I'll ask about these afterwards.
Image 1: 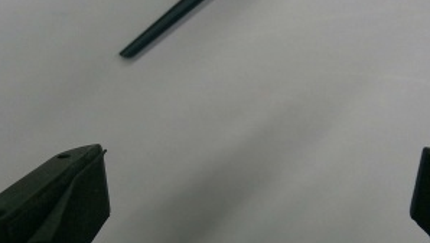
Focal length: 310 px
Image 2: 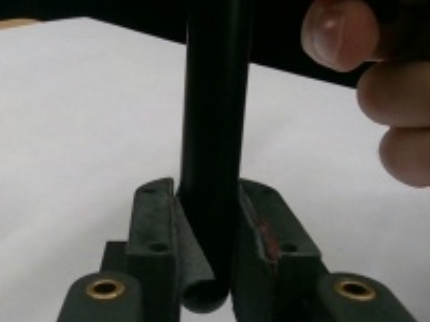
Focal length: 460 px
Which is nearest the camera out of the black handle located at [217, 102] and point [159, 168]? the black handle located at [217, 102]
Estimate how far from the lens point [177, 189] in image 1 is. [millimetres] ~142 millimeters
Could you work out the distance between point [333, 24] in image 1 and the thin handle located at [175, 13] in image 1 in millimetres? ~76 millimeters
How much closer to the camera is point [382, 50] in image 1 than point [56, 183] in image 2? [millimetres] 84 millimeters
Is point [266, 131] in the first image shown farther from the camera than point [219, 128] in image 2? yes
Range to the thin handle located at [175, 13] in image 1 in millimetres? ~143 millimeters
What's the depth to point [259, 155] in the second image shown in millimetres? ~316 millimeters
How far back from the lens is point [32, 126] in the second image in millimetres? ~294 millimeters
